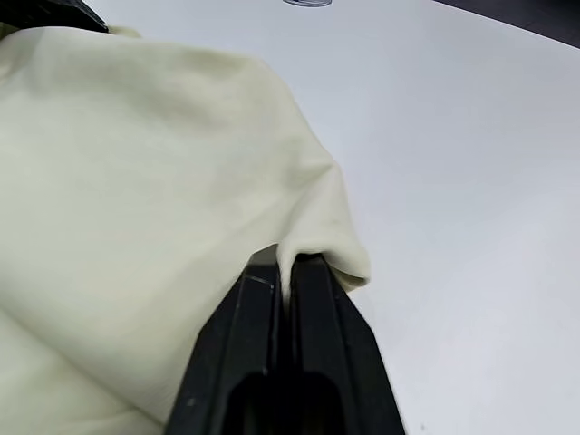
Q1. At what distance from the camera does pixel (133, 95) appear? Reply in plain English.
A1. The depth at pixel (133, 95) is 149 mm.

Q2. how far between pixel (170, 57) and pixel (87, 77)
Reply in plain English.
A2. The estimated distance from pixel (87, 77) to pixel (170, 57) is 47 mm.

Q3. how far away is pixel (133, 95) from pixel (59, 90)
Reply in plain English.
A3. The direct distance between pixel (59, 90) and pixel (133, 95) works out to 43 mm.

